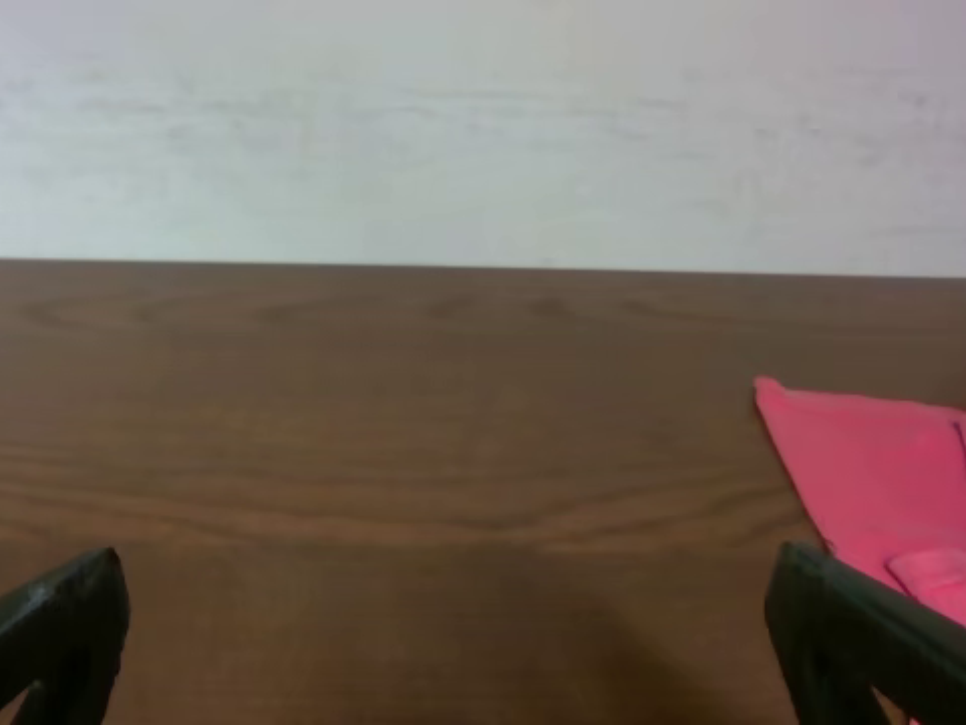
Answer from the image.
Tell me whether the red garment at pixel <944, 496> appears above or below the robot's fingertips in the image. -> above
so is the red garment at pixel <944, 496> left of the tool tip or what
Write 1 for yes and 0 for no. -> 0
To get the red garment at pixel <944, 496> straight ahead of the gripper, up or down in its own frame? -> down
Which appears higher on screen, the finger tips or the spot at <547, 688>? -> the finger tips
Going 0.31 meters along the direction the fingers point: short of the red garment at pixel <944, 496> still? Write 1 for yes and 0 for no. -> 0
